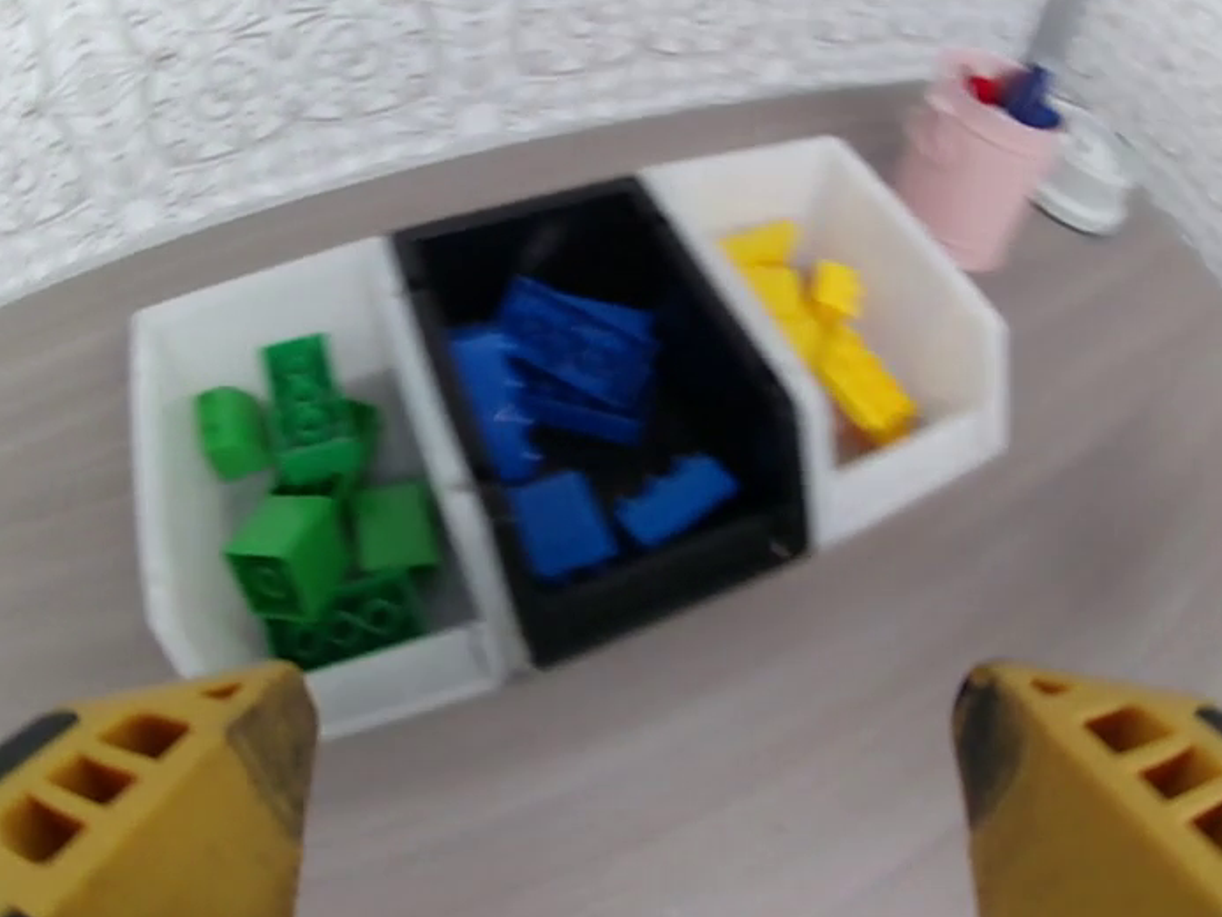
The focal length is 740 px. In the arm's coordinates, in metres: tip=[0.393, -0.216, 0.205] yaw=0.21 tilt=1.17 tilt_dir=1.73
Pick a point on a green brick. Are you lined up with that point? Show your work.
Green brick: pixel (288, 556)
Going straight down, the gripper lands at: (569, 813)
Gap right in the image ≈ -0.104 m
Gap up in the image ≈ 0.075 m
Image right, in the arm's axes = (cos(yaw), sin(yaw)) = (cos(0.21), sin(0.21)) = (0.978, 0.208)
Image up, in the arm's axes = (-sin(yaw), cos(yaw)) = (-0.208, 0.978)
Move = gap right × image right + gap up × image up = -0.104 × (0.978, 0.208) + 0.075 × (-0.208, 0.978) = (-0.117, 0.052) m
Goal = tip + move = (0.393, -0.216) + (-0.117, 0.052) = (0.276, -0.164) m
Length of the move = √((-0.117)² + 0.052²) = 0.128 m
Lined up (within 0.02 m)? 0.128 ≥ 0.02, so no
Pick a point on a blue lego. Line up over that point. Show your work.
Blue lego: pixel (676, 499)
Going straight down, the gripper lands at: (569, 813)
Gap right in the image ≈ 0.038 m
Gap up in the image ≈ 0.122 m
Image right, in the arm's axes = (cos(yaw), sin(yaw)) = (cos(0.21), sin(0.21)) = (0.978, 0.208)
Image up, in the arm's axes = (-sin(yaw), cos(yaw)) = (-0.208, 0.978)
Move = gap right × image right + gap up × image up = 0.038 × (0.978, 0.208) + 0.122 × (-0.208, 0.978) = (0.012, 0.127) m
Goal = tip + move = (0.393, -0.216) + (0.012, 0.127) = (0.405, -0.089) m
Length of the move = √(0.012² + 0.127²) = 0.128 m
Lined up to begin with (within 0.02 m)? 0.128 ≥ 0.02, so no
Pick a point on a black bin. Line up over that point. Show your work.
Black bin: pixel (596, 242)
Going straight down, the gripper lands at: (569, 813)
Gap right in the image ≈ 0.002 m
Gap up in the image ≈ 0.240 m
Image right, in the arm's axes = (cos(yaw), sin(yaw)) = (cos(0.21), sin(0.21)) = (0.978, 0.208)
Image up, in the arm's axes = (-sin(yaw), cos(yaw)) = (-0.208, 0.978)
Move = gap right × image right + gap up × image up = 0.002 × (0.978, 0.208) + 0.240 × (-0.208, 0.978) = (-0.048, 0.235) m
Goal = tip + move = (0.393, -0.216) + (-0.048, 0.235) = (0.345, 0.019) m
Length of the move = √((-0.048)² + 0.235²) = 0.240 m
Lined up to begin with (within 0.02 m)? 0.240 ≥ 0.02, so no
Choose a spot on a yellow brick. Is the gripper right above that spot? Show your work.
Yellow brick: pixel (769, 242)
Going straight down, the gripper lands at: (569, 813)
Gap right in the image ≈ 0.095 m
Gap up in the image ≈ 0.272 m
Image right, in the arm's axes = (cos(yaw), sin(yaw)) = (cos(0.21), sin(0.21)) = (0.978, 0.208)
Image up, in the arm's axes = (-sin(yaw), cos(yaw)) = (-0.208, 0.978)
Move = gap right × image right + gap up × image up = 0.095 × (0.978, 0.208) + 0.272 × (-0.208, 0.978) = (0.036, 0.286) m
Goal = tip + move = (0.393, -0.216) + (0.036, 0.286) = (0.429, 0.070) m
Length of the move = √(0.036² + 0.286²) = 0.288 m
Lined up (within 0.02 m)? 0.288 ≥ 0.02, so no
